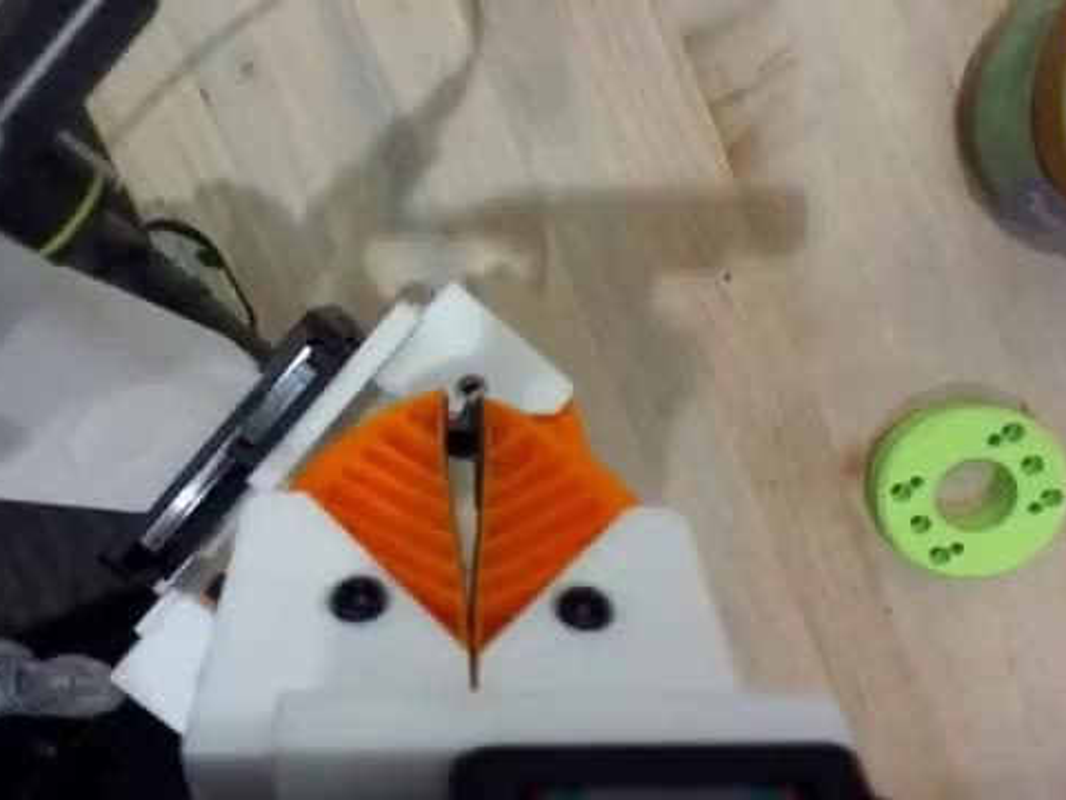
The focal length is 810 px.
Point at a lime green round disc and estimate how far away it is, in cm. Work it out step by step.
Location: (978, 541)
Endpoints: (969, 403), (969, 574)
Apparent size = 574 − 403 = 171 px
True size ≈ 8.7 cm
Depth = focal length × true size / apparent size = 810 × 8.7 / 171 = 41.2 cm
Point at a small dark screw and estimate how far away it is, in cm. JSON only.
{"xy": [356, 598], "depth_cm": 14.2}
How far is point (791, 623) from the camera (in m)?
0.440
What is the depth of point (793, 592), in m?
0.437
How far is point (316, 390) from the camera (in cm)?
24.3
